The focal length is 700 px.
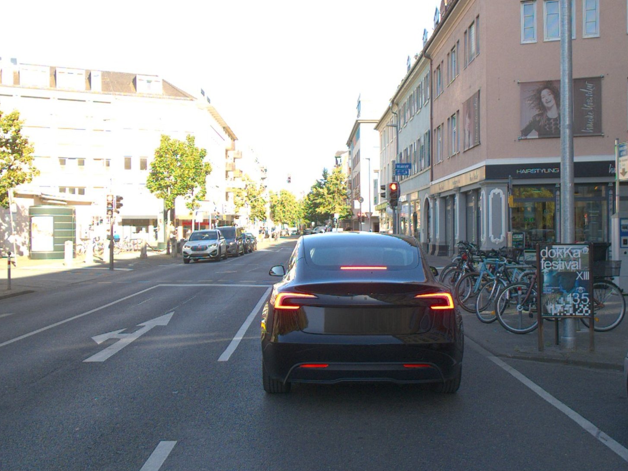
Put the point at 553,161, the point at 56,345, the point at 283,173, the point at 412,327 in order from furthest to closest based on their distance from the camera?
the point at 283,173, the point at 553,161, the point at 56,345, the point at 412,327

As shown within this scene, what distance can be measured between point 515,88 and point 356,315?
2325cm

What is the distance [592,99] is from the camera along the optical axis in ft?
84.6

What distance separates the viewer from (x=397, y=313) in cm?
573

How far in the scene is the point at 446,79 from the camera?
35.3m

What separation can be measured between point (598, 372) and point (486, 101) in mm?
21171

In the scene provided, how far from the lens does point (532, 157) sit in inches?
1046

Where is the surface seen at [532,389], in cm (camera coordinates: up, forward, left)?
(-140, 660, -209)

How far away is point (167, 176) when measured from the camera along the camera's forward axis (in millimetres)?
43804

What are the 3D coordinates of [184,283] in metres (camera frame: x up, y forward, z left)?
(-1.30, 19.82, 3.64)

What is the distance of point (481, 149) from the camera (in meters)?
28.2

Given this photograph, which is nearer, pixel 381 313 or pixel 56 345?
pixel 381 313

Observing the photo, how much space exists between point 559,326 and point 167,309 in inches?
293

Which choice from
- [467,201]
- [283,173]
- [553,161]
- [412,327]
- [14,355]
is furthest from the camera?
[283,173]

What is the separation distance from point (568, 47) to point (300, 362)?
17.3 ft

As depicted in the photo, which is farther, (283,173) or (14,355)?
(283,173)

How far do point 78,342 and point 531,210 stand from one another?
81.6ft

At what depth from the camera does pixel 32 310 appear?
47.8ft

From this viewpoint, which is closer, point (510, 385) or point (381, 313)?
point (381, 313)

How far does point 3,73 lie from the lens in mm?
77239

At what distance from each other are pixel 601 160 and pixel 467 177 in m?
6.12

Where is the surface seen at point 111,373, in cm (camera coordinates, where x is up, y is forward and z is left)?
(-136, 730, 209)

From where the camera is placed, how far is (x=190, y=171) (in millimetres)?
44582
